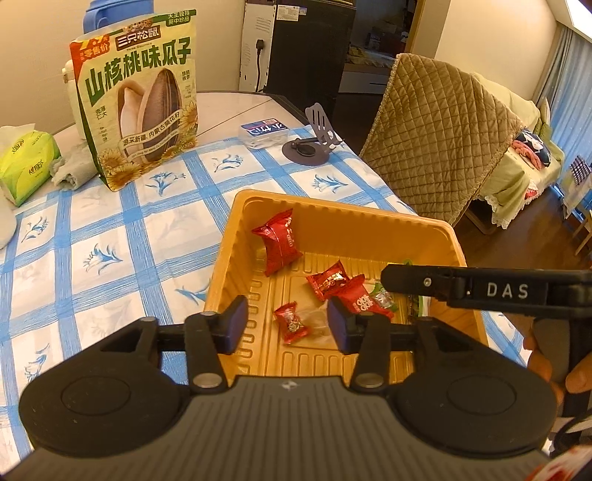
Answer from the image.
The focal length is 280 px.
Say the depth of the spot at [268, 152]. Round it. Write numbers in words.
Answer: Forty-eight centimetres.
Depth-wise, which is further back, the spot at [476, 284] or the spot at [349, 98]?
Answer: The spot at [349, 98].
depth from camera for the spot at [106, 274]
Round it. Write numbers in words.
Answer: Twenty-eight centimetres.
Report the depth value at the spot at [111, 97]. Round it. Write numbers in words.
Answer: Twenty-eight centimetres.
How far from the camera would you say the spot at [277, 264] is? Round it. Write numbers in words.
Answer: Thirty-one centimetres.
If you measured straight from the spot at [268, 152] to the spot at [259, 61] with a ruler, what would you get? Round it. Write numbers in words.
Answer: Fifty-four centimetres.
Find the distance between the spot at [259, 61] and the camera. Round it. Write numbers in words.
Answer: Eighty centimetres.
